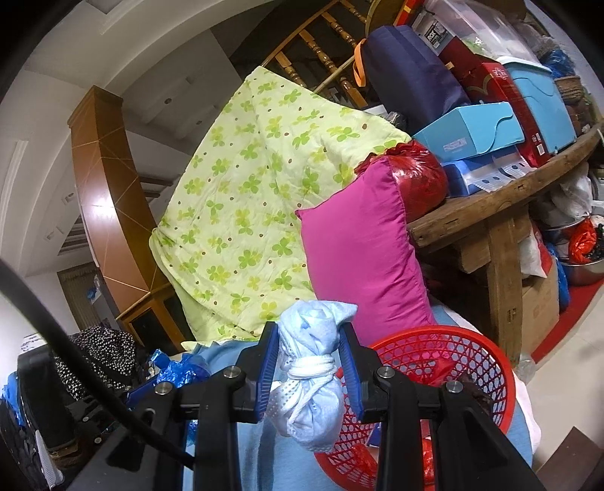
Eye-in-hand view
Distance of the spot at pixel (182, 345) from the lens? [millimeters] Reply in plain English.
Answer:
The camera sees the spot at pixel (182, 345) at a depth of 1076 millimeters.
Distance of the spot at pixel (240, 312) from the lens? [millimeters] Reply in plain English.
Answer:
The camera sees the spot at pixel (240, 312) at a depth of 1081 millimeters.
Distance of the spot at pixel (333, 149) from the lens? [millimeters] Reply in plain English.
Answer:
The camera sees the spot at pixel (333, 149) at a depth of 635 millimeters.
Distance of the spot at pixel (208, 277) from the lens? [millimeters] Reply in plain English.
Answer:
The camera sees the spot at pixel (208, 277) at a depth of 1197 millimeters.
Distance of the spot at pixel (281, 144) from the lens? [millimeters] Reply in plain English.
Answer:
The camera sees the spot at pixel (281, 144) at a depth of 859 millimeters.
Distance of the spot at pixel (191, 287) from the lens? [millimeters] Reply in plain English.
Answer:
The camera sees the spot at pixel (191, 287) at a depth of 1152 millimeters.
